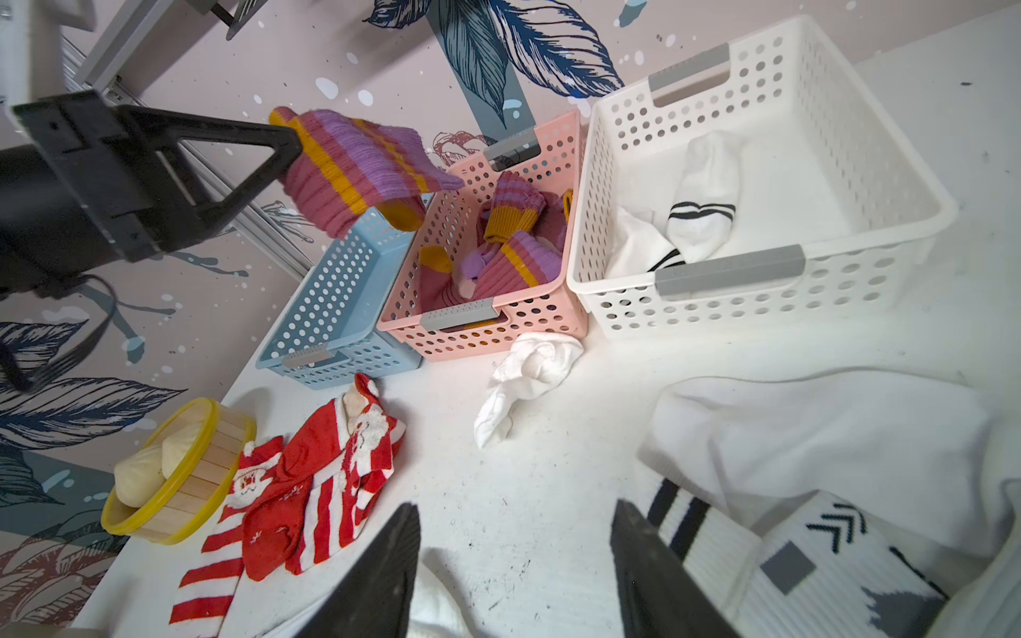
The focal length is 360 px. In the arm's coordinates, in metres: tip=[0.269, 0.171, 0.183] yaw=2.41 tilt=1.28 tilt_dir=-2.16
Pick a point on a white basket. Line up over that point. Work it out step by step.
White basket: pixel (718, 310)
Where the gripper would land: (644, 616)
Error right in the image ≈ 0.099 m
Error up in the image ≈ 0.156 m
Image right, in the arm's axes = (cos(yaw), sin(yaw)) = (cos(2.41), sin(2.41)) = (-0.744, 0.668)
Image up, in the arm's axes = (-sin(yaw), cos(yaw)) = (-0.668, -0.744)
Move = error right × image right + error up × image up = 0.099 × (-0.744, 0.668) + 0.156 × (-0.668, -0.744) = (-0.178, -0.050) m
Target = tip + move = (0.269, 0.171) + (-0.178, -0.050) = (0.091, 0.121) m
Length of the move = √((-0.178)² + (-0.050)²) = 0.185 m
Already lined up (within 0.02 m)? 0.185 ≥ 0.02, so no
